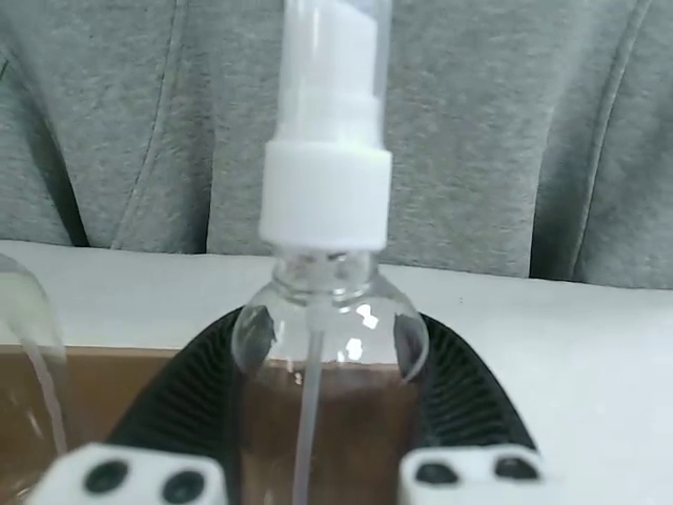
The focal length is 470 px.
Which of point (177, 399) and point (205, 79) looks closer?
point (177, 399)

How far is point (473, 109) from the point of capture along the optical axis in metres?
0.27

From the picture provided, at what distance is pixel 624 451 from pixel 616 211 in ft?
0.52

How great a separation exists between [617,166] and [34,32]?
0.36 m

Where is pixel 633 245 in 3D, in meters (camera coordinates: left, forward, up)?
(-0.188, 0.310, 0.005)

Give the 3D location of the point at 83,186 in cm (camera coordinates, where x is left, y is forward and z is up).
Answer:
(18.9, 34.3, 4.8)

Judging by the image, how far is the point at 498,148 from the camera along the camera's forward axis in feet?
0.92

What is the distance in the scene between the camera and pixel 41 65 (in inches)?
11.69

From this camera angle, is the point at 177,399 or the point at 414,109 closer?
the point at 177,399

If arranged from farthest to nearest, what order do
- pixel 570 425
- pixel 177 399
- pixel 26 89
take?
1. pixel 26 89
2. pixel 570 425
3. pixel 177 399

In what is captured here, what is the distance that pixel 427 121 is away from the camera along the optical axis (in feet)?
0.89

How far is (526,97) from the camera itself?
0.857ft

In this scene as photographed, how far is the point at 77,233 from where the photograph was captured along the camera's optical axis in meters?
0.38

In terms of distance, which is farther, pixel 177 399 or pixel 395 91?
pixel 395 91

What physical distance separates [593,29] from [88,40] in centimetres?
28.0

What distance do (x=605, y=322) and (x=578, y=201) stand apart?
78 mm

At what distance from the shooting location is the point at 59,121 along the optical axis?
12.54 inches

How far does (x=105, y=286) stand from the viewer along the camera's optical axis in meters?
0.31

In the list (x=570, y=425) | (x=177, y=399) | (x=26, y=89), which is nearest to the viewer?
(x=177, y=399)

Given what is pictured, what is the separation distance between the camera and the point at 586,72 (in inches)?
10.09

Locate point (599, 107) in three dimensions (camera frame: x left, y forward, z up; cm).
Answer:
(-14.6, 27.3, 8.3)

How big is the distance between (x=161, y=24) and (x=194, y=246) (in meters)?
0.16

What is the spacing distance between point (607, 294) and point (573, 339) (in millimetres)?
62
